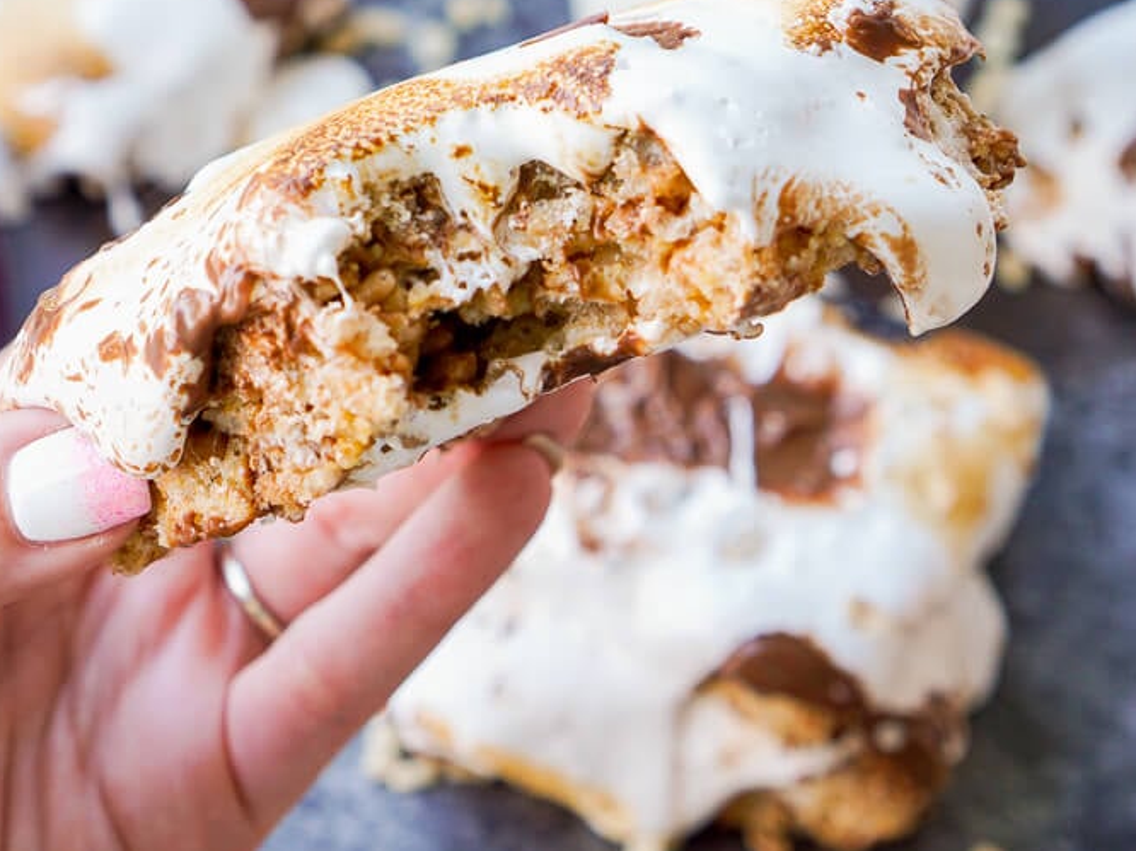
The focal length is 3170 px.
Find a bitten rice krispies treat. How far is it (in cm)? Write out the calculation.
Location: (515, 239)
Opposite edges: (2, 408), (952, 86)
Size in the image = √((952 − 2)² + (408 − 86)²) = 1003 px
Actual size ≈ 10.2 cm
Depth = focal length × actual size / size in the image = 3170 × 10.2 / 1003 = 32.2 cm
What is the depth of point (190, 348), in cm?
31.9
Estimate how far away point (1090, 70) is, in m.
0.51
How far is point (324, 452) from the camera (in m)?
0.32
